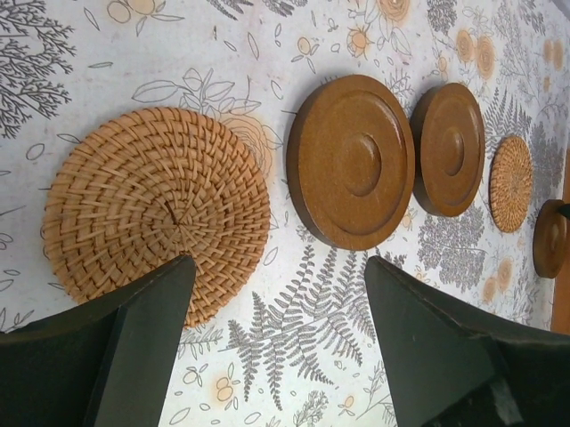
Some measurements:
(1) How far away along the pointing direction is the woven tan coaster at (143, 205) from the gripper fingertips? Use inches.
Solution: Around 0.6 inches to go.
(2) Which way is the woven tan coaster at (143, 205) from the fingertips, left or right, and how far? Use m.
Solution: Roughly 0.056 meters left.
